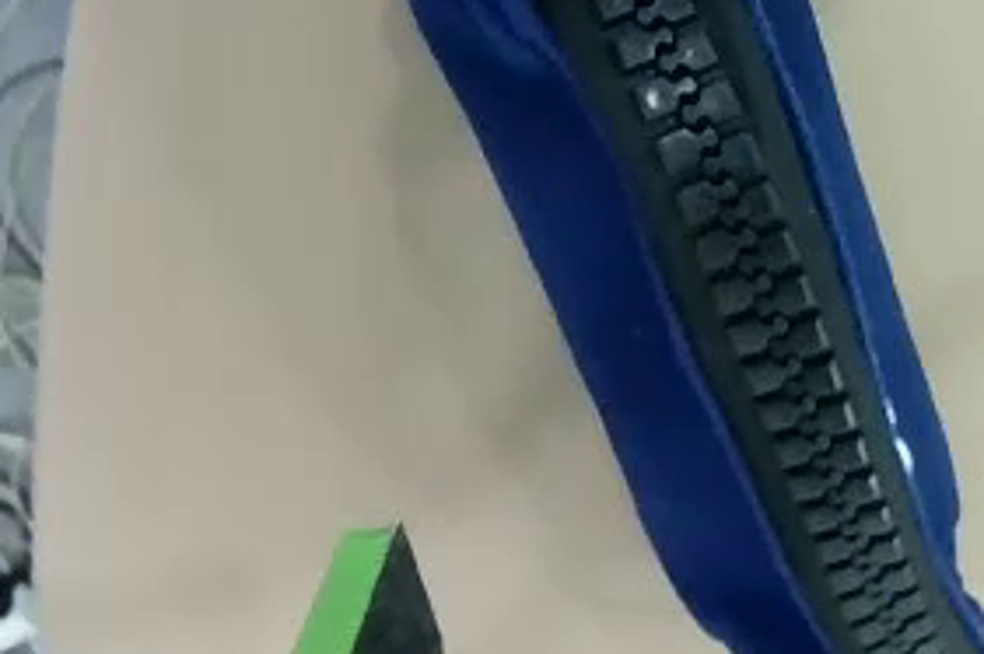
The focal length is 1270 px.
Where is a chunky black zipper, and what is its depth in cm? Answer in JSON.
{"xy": [642, 5], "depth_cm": 17.7}
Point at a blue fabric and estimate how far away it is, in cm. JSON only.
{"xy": [523, 152], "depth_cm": 25.3}
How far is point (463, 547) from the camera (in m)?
0.317
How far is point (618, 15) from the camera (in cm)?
17.7
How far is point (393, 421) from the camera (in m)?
0.297
